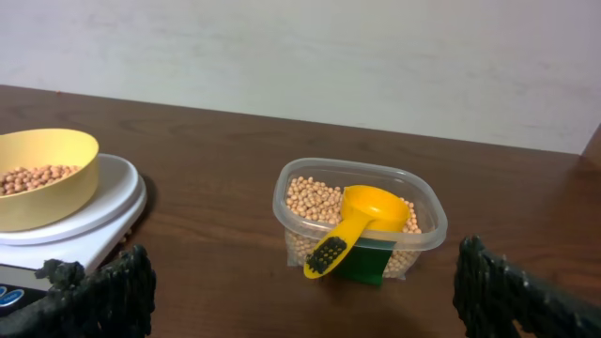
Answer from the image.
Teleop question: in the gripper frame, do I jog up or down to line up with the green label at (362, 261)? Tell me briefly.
It's down in the gripper's frame.
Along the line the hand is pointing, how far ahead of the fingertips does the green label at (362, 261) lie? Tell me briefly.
144 mm in the pointing direction.
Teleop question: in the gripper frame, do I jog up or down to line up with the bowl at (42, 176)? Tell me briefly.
Move down.
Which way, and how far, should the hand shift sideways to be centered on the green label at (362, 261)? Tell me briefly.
Around 57 mm to the right.
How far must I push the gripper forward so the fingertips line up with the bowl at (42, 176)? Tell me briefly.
Roughly 203 mm ahead of the tips.
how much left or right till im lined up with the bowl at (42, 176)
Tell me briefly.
About 262 mm to the left, I think.
